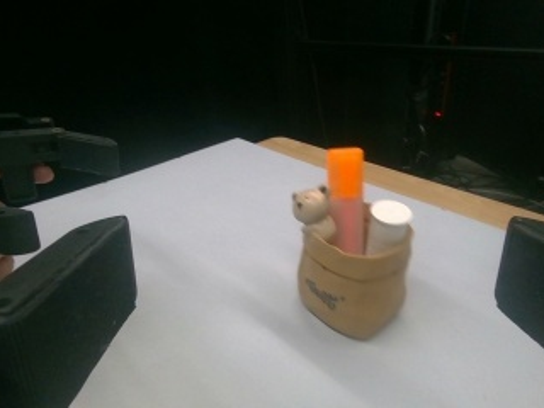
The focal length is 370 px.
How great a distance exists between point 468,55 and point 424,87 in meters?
0.956

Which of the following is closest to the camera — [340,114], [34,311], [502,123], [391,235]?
[34,311]

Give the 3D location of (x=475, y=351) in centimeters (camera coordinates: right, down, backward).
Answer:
(14.3, 10.4, -25.8)

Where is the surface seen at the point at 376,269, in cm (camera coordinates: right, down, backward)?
(6.8, 4.2, -23.8)

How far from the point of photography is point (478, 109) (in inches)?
69.67

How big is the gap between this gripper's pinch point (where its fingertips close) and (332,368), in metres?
0.179

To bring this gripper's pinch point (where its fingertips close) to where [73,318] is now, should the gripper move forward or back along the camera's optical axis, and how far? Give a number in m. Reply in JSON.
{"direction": "back", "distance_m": 0.048}

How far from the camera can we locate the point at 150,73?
1.005 metres

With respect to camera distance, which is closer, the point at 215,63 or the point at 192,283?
the point at 192,283

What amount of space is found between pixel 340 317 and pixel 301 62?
1.306 meters

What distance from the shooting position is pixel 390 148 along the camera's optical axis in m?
1.621

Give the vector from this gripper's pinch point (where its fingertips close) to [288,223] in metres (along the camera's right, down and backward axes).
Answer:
(0.009, 0.016, -0.310)

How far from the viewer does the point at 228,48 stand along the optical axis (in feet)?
3.900

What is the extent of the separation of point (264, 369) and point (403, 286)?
0.384 feet

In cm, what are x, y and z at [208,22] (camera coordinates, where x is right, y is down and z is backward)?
(-19.2, -54.7, -111.2)

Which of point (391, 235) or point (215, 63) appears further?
point (215, 63)

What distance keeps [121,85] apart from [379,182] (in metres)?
0.735

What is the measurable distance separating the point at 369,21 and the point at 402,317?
134.5 centimetres

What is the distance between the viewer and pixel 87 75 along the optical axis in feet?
2.886

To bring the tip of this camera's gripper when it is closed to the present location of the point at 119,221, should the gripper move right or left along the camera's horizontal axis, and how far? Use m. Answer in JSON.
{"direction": "left", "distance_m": 0.043}

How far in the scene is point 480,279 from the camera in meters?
0.321

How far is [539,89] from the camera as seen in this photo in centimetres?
144.2

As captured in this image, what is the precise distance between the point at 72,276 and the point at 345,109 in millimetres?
1496

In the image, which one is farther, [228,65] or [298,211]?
[228,65]

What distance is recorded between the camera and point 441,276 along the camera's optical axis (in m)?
0.328

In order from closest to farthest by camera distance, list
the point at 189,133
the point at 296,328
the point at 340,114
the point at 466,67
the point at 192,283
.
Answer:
1. the point at 296,328
2. the point at 192,283
3. the point at 189,133
4. the point at 340,114
5. the point at 466,67

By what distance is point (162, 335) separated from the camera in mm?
286
